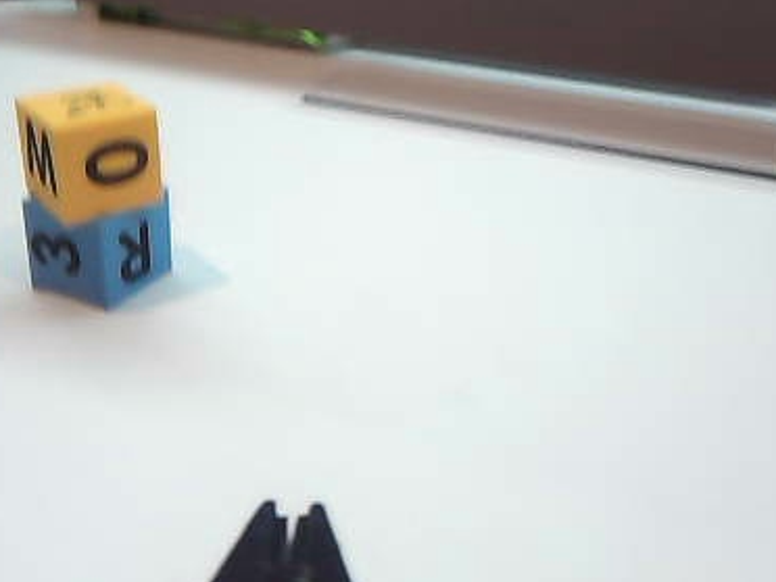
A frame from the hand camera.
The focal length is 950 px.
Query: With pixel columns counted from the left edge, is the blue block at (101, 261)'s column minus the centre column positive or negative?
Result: negative
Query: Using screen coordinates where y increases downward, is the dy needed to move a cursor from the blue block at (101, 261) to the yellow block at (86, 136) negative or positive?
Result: negative
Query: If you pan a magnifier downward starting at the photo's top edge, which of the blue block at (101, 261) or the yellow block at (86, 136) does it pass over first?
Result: the yellow block
